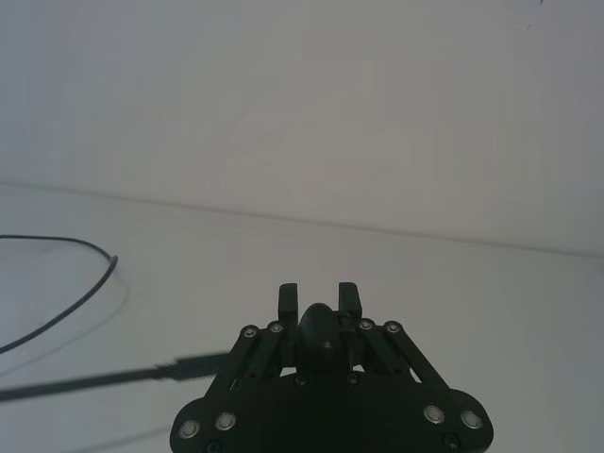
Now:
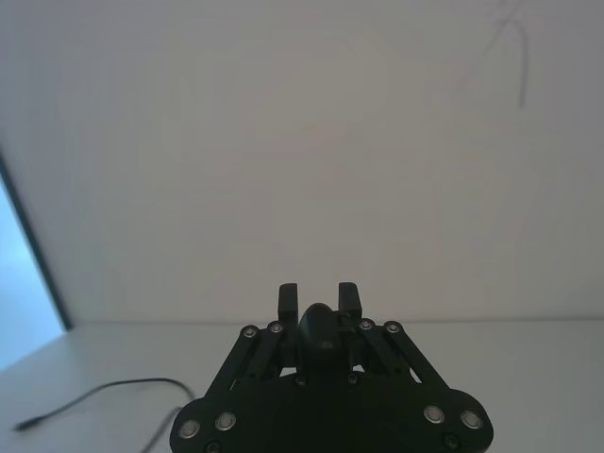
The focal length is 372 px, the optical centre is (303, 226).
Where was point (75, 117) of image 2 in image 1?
out of view
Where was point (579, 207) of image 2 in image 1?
[559, 132]
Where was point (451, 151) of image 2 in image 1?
[451, 39]
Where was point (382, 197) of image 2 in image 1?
[362, 80]
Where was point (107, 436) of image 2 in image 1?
out of view
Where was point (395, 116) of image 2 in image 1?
out of view
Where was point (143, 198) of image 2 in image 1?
[67, 22]
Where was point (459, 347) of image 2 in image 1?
[406, 253]
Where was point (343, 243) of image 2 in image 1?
[305, 128]
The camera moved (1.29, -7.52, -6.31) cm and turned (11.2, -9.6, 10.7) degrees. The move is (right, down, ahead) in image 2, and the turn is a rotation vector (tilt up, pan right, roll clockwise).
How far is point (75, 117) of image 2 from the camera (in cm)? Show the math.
Match in image 1: out of view, so can't triangulate
Depth ≈ 70.1 cm
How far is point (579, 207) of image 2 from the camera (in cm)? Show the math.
Match in image 1: (559, 132)
Lens distortion: small
Corrected for the turn = (559, 132) rotated by (-11.2, 9.6, -10.7) degrees = (630, 143)
Shift in y = 143 − 207 = -64 px
Pixels from centre = 143 − 226 = -83 px
Depth = (focal length × move down − pixels from centre × move ahead) ÷ shift = (372 × (-7.52) − (-83) × (-6.31)) ÷ (-64) = (-2797.44 − 523.73) ÷ (-64) = -3321.17 ÷ (-64) = 51.9 cm
